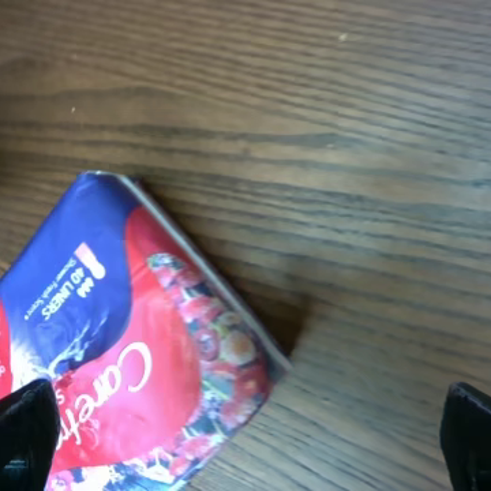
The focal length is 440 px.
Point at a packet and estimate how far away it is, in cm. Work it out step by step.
Position in the image: (112, 318)
Opposite edges: (21, 256), (205, 461)
Apparent size = √((205 − 21)² + (461 − 256)²) = 275 px
True size ≈ 11.3 cm
Distance = focal length × true size ÷ apparent size = 440 × 11.3 ÷ 275 = 18.1 cm
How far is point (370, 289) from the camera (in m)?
0.197
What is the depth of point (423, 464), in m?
0.194
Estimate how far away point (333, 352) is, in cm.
20.4
